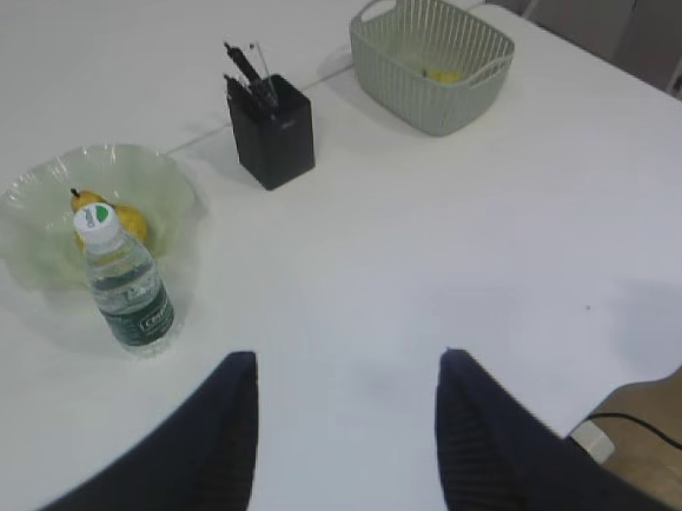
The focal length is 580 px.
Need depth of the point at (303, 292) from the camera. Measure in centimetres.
62.6

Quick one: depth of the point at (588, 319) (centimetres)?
60.0

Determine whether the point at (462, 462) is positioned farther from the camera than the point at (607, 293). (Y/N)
N.

